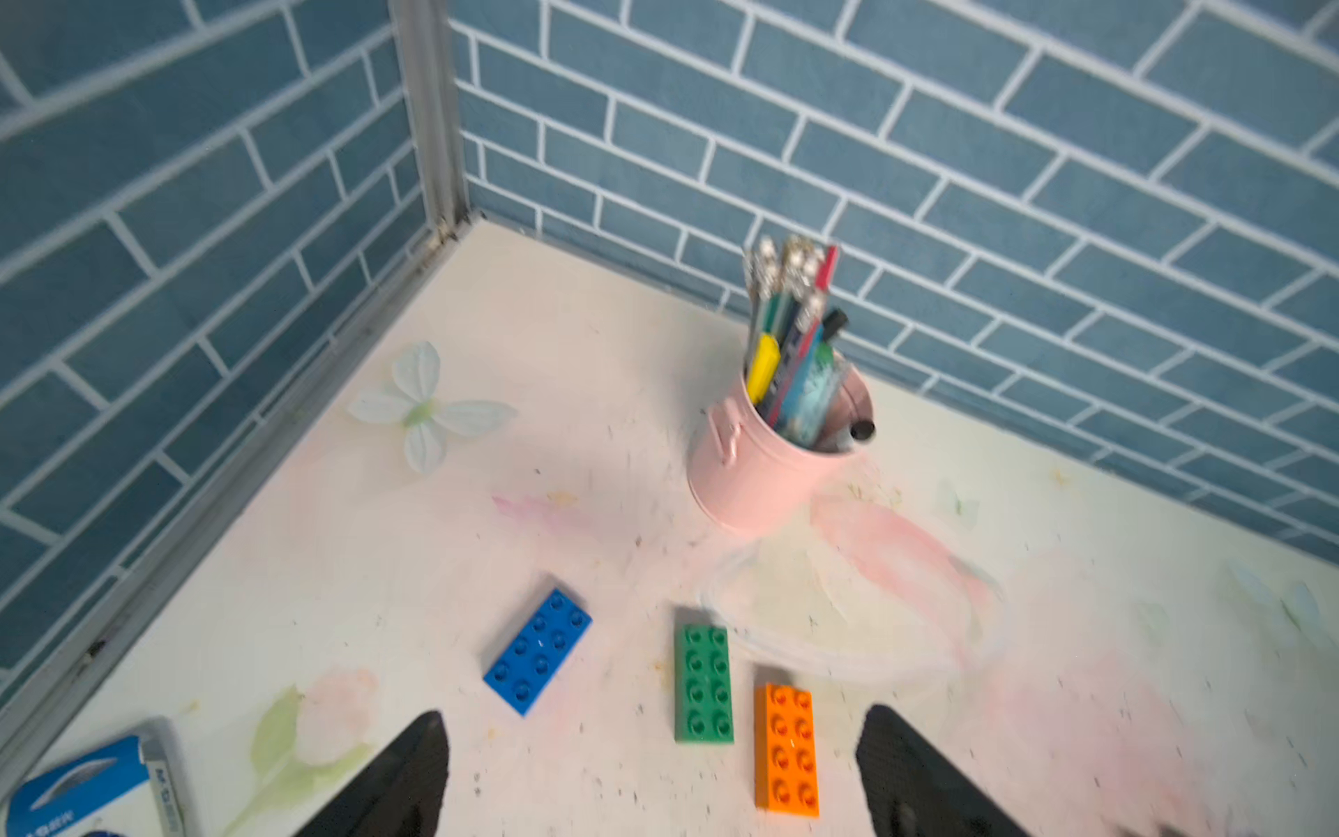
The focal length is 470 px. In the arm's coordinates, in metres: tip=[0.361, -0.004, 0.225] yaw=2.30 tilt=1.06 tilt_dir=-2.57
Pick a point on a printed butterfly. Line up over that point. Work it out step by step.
Printed butterfly: at (422, 410)
Where the gripper would land: (556, 752)
Offset right in the image ≈ -0.129 m
Offset up in the image ≈ 0.221 m
Image right, in the arm's axes = (cos(yaw), sin(yaw)) = (cos(2.30), sin(2.30)) = (-0.666, 0.746)
Image up, in the arm's axes = (-sin(yaw), cos(yaw)) = (-0.746, -0.666)
Move = offset right * image right + offset up * image up = -0.129 * (-0.666, 0.746) + 0.221 * (-0.746, -0.666) = (-0.079, -0.243) m
Goal = tip + move = (0.361, -0.004) + (-0.079, -0.243) = (0.282, -0.247) m
Length of the move = sqrt((-0.079)^2 + (-0.243)^2) = 0.256 m
Lined up before the move (within 0.02 m)? 0.256 >= 0.02, so no
